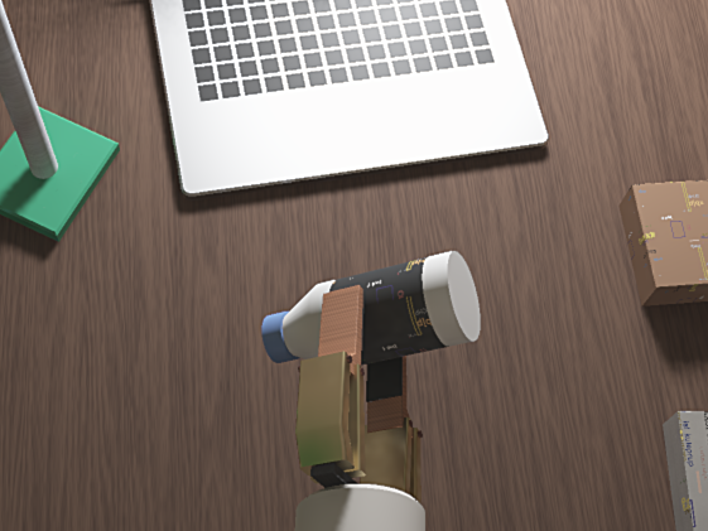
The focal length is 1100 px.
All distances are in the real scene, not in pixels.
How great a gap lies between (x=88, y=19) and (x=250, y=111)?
17.6 centimetres

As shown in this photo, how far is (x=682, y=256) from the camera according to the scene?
0.885 metres

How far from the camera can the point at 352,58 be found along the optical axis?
974mm

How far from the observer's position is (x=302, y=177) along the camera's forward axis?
921 millimetres

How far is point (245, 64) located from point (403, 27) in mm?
147

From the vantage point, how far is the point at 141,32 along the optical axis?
38.76 inches

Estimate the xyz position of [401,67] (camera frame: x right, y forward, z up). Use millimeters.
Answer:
(42, 973, 174)

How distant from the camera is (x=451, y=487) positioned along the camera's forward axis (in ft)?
2.728

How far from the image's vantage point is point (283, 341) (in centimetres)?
65.7

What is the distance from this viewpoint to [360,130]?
94.4 centimetres

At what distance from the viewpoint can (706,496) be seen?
31.70 inches

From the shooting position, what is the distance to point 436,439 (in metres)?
0.847

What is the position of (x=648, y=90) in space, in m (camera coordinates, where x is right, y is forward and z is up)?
(0.267, 0.999, 0.159)

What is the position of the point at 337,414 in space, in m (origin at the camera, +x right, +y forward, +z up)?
(-0.008, 0.557, -0.076)

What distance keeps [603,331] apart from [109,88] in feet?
1.534
